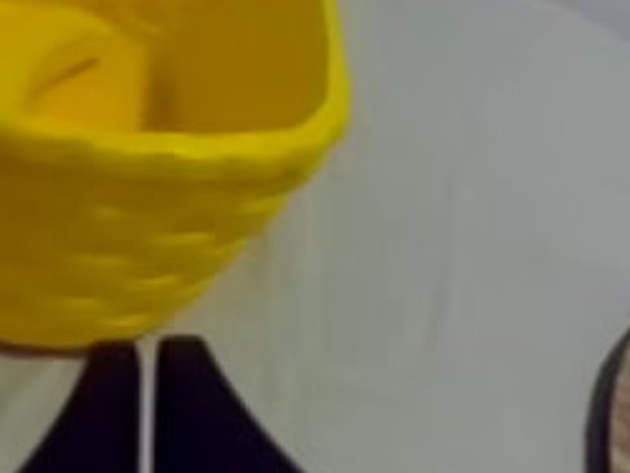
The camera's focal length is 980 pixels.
[request] Not the pixel distance, the real one: how far is the yellow basket near (x=41, y=208) from the banana near (x=29, y=69)? A rough figure will do.
[reply] 179 mm
[request] Let me know the depth of the yellow basket near (x=41, y=208). A rough figure will do.
[reply] 272 mm
[request] Report the depth value at the banana near (x=29, y=69). A rough figure will do.
[reply] 429 mm
[request] How far away from the viewer does point (x=433, y=135) sit? A rough figure will do.
[reply] 552 mm
[request] Of point (x=626, y=362) and point (x=492, y=39), which lies nearer to the camera?
[reply] Point (x=626, y=362)
[request] Depth comparison between point (x=509, y=393) and point (x=446, y=110): which is farther?
[reply] Point (x=446, y=110)
